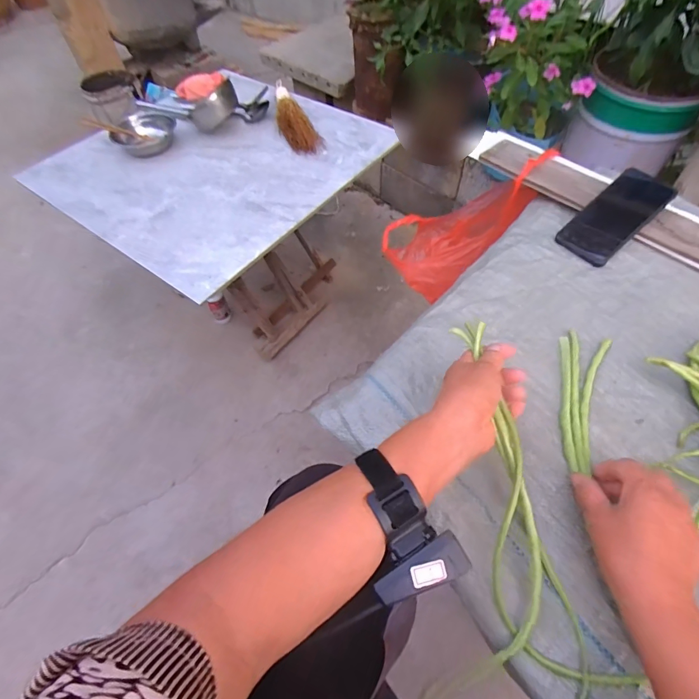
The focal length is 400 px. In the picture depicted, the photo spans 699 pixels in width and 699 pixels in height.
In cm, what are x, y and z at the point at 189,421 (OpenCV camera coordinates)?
(-49.3, 22.3, 127.0)

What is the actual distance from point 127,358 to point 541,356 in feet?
4.42

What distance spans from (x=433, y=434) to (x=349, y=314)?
3.972 feet

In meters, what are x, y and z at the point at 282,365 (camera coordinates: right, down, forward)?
(-0.220, 0.052, 1.349)

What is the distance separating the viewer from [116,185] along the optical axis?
3.582 feet

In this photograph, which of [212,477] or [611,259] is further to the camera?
[212,477]

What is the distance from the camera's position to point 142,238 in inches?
37.16

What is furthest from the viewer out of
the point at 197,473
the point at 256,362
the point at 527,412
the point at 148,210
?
the point at 256,362

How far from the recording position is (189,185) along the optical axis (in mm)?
1100

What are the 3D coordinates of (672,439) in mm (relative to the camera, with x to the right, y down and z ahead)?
(352, 98, 435)

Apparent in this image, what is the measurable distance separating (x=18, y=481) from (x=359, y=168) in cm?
127.4

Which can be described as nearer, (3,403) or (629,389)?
(629,389)

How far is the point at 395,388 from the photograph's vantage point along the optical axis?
0.48m

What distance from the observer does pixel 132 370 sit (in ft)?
4.52

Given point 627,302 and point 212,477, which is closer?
point 627,302

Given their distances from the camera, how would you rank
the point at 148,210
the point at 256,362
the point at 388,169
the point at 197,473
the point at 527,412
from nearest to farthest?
the point at 527,412 < the point at 148,210 < the point at 197,473 < the point at 256,362 < the point at 388,169

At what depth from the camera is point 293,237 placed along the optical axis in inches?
62.64

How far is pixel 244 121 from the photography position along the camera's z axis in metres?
1.22

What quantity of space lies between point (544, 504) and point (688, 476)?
0.493 feet

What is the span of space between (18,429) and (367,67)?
1.64 m

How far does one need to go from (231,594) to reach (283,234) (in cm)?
82.1

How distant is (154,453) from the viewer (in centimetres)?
121.8

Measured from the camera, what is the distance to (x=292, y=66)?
165.6 centimetres
